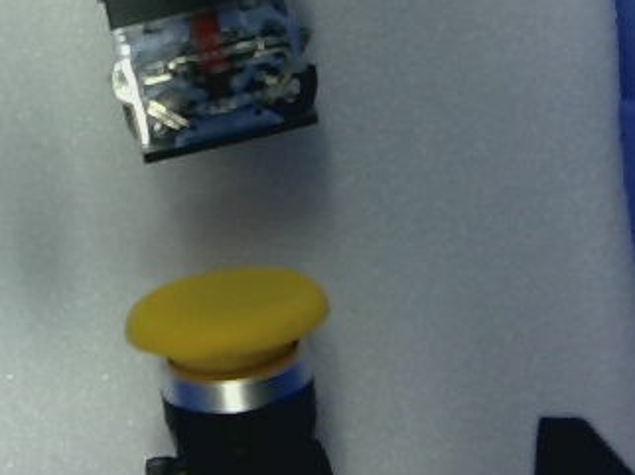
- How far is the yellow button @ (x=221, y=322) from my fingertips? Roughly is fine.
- 0.02 metres
